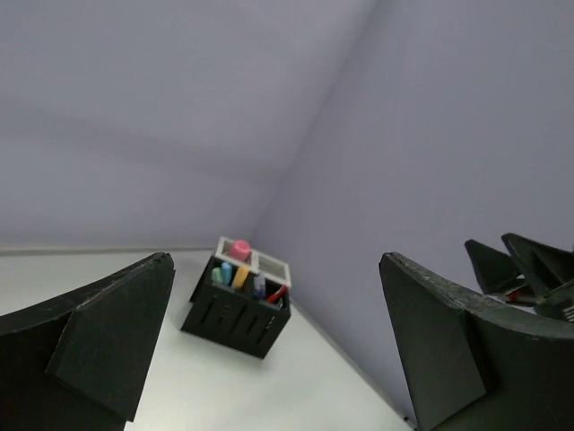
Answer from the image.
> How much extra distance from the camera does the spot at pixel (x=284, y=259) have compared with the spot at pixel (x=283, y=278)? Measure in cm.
27.4
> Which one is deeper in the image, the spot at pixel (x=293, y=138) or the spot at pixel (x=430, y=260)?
spot at pixel (x=293, y=138)
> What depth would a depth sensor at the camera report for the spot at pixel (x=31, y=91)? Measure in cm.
55.4
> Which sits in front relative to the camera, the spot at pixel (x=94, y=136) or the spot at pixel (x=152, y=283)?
spot at pixel (x=152, y=283)
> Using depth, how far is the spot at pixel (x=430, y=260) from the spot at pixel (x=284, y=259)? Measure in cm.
44.1
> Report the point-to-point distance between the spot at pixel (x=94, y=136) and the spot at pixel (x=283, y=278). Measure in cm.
49.3
